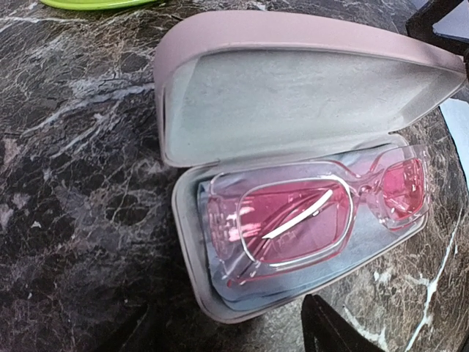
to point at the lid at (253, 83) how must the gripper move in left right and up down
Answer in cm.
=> right: 0.6 cm; up: 8.3 cm
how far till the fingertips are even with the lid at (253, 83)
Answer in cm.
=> approximately 2.2 cm
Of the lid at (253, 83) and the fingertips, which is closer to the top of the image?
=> the lid at (253, 83)
